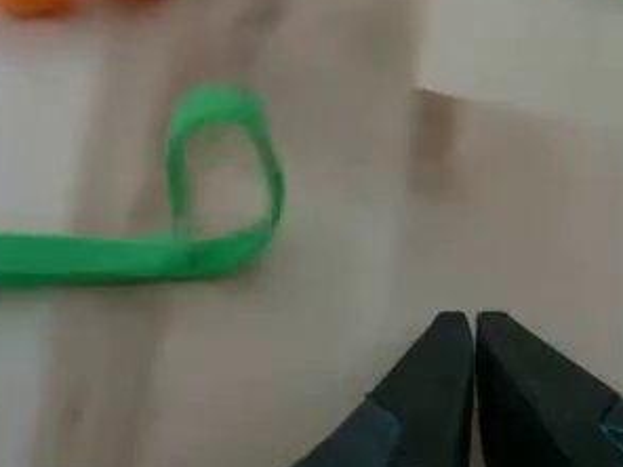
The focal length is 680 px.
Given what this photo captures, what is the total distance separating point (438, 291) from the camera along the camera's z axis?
0.380ft

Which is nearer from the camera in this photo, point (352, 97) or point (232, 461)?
point (232, 461)

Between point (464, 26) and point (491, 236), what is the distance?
1.76 inches

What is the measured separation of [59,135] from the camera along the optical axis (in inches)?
4.76

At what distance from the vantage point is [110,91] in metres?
0.124

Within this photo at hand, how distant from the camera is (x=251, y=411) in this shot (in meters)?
0.108

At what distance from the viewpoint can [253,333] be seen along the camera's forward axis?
112 mm

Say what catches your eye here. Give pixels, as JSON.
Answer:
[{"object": "green band", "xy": [70, 247]}]

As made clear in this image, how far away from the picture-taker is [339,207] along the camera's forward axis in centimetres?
12.0

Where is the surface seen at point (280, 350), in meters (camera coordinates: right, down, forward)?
(-0.004, 0.019, 0.111)

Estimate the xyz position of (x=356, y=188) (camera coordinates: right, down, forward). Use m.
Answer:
(0.008, -0.008, 0.121)

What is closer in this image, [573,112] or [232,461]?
[232,461]

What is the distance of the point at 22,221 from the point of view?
0.116 metres

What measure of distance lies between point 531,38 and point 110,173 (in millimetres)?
84

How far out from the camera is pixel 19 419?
0.106m

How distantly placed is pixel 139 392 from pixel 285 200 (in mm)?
38

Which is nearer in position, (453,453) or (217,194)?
(453,453)

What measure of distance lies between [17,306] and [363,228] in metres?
0.055
